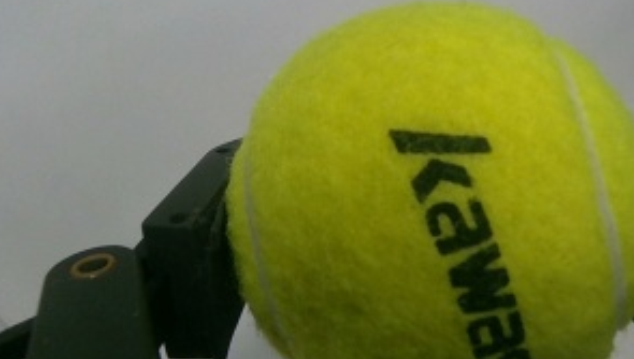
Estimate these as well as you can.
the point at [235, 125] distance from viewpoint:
22 cm.
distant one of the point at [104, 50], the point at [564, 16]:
The point at [564, 16].
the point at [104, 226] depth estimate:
20 cm.
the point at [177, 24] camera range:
22 cm.
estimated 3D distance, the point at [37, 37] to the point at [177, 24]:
6 cm.
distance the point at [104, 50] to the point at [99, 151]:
5 cm.
